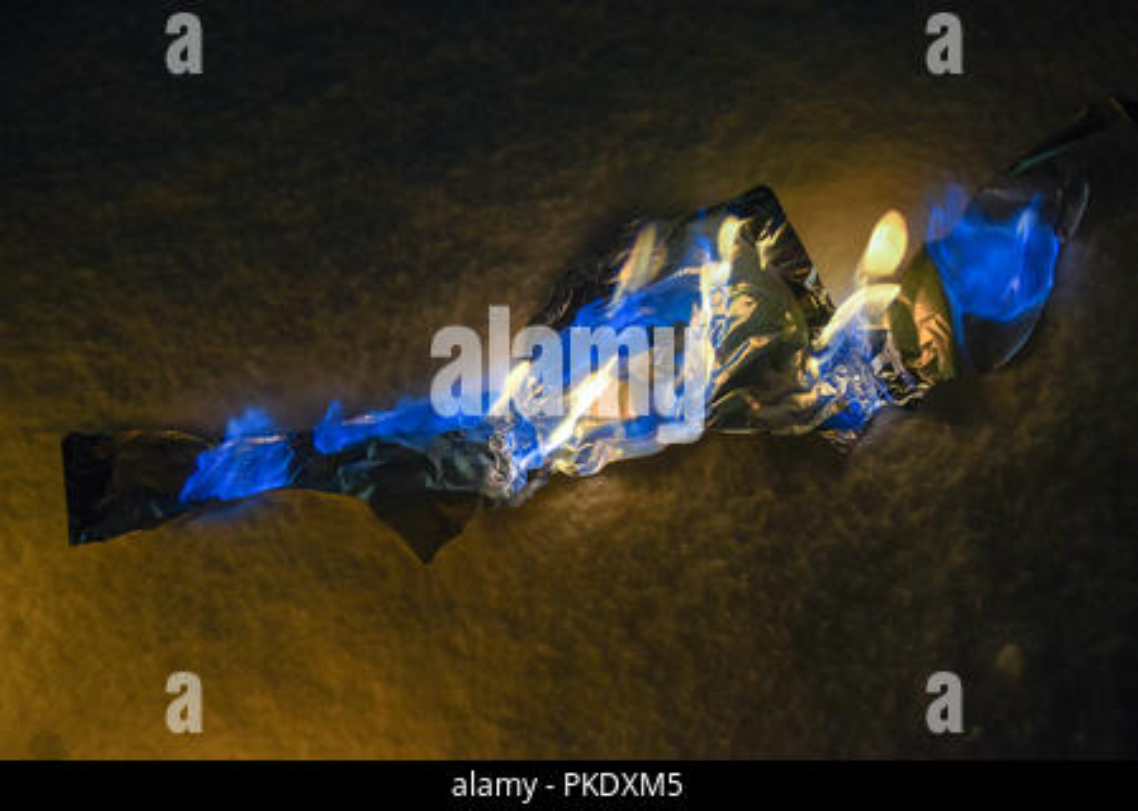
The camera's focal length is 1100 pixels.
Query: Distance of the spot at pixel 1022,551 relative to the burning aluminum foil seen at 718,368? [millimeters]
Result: Estimated: 126 mm.
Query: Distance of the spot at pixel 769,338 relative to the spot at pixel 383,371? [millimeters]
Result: Estimated: 145 mm.
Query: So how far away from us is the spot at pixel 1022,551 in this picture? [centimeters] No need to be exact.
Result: 39 cm or so.
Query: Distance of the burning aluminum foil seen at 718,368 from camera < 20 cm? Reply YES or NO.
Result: NO.
